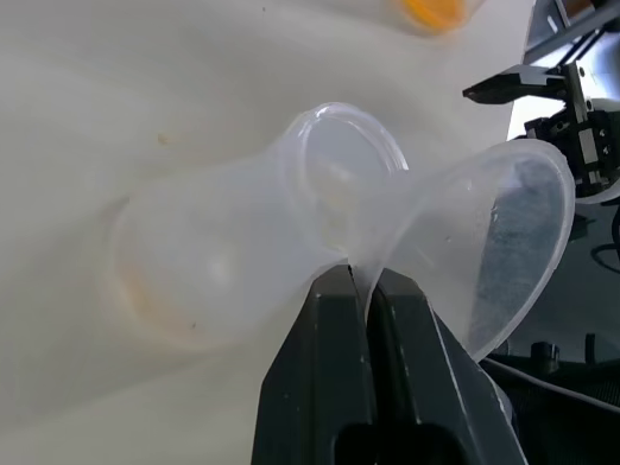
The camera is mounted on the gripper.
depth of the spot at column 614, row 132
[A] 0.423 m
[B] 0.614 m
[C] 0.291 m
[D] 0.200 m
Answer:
C
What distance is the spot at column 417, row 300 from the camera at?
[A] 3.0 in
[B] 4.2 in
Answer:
A
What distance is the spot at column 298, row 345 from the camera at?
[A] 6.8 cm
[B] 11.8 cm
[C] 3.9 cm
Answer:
A
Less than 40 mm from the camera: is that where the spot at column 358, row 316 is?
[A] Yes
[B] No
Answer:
B
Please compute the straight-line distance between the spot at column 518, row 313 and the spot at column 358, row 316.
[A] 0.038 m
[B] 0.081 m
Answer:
B
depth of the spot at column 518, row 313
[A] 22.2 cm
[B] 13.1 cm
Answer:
B
